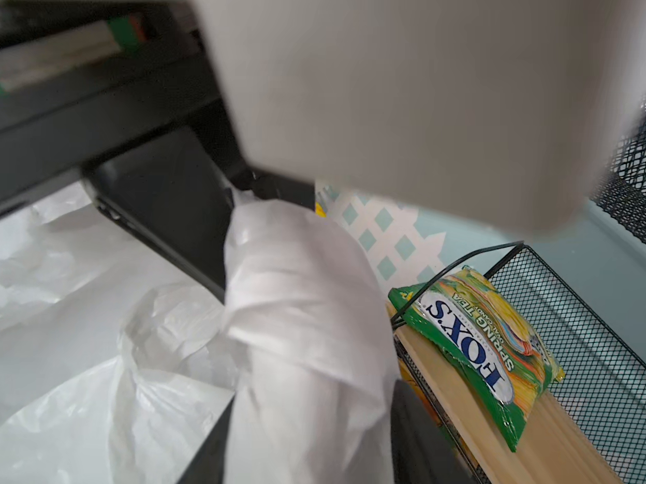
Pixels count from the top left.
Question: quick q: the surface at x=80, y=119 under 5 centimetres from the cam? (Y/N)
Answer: N

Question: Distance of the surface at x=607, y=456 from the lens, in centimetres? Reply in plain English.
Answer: The surface at x=607, y=456 appears at a camera distance of 40.0 centimetres.

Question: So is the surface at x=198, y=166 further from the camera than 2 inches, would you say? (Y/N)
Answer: Y

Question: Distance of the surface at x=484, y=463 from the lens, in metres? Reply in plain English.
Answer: The distance from the camera to the surface at x=484, y=463 is 0.264 metres.

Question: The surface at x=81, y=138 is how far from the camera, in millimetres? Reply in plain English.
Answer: The surface at x=81, y=138 has a depth from the camera of 61 millimetres.

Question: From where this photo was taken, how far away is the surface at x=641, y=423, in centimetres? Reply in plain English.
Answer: The estimated depth of the surface at x=641, y=423 from the camera is 37.9 centimetres.

